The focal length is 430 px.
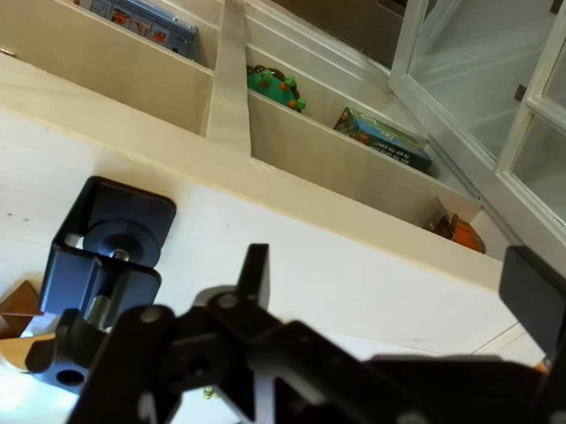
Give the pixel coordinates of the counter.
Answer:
(204, 254)

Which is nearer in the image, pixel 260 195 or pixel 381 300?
pixel 260 195

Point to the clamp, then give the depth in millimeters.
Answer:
[75, 279], 222 millimeters

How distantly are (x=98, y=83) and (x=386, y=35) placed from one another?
0.932 meters

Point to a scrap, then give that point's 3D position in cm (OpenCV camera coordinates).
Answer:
(19, 308), at (-17.8, 6.6, 30.1)

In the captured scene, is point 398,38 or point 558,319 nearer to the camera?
point 558,319

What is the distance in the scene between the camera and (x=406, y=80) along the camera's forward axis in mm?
1159

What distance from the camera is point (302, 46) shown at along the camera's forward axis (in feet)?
3.870

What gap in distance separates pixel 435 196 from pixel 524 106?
0.670 ft

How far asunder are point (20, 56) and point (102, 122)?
418 millimetres

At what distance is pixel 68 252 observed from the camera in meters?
0.216

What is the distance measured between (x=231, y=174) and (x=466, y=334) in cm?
26.3

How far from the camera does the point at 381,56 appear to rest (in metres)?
1.306

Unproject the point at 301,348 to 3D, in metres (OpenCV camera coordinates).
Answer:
(0.004, 0.028, 0.089)

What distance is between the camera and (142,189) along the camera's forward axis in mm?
273

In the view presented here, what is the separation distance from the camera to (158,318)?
10.7 cm

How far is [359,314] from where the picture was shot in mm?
362

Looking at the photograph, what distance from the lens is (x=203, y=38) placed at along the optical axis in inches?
33.22

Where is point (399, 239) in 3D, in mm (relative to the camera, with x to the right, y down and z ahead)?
(95, 22, 347)

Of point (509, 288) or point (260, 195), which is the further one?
point (260, 195)
